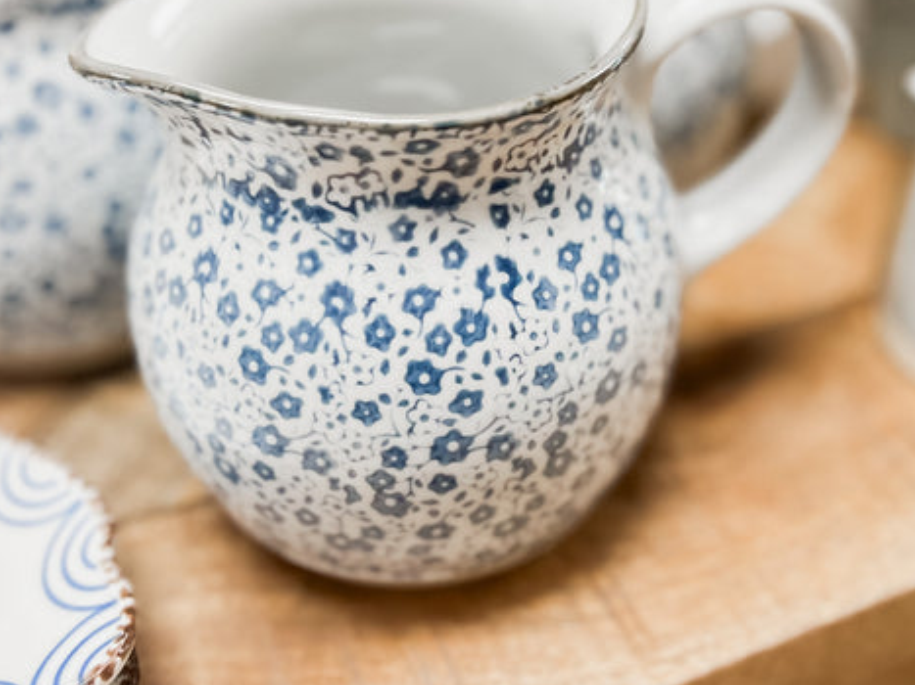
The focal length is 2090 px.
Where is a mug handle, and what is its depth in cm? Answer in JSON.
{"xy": [792, 118], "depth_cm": 44.3}
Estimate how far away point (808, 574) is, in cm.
41.6
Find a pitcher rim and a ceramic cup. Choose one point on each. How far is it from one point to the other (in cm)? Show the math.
Pitcher rim: at (383, 120), depth ≈ 35.2 cm
Ceramic cup: at (426, 220), depth ≈ 36.9 cm
Gap in the image plane ≈ 1.9 cm
Depth gap = 36.9 - 35.2 = 1.7 cm
Straight-line distance = √(gap in the image plane² + depth gap²) = √(1.9² + 1.7²) = 2.5 cm
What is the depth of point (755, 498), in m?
0.436
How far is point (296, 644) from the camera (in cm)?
40.3
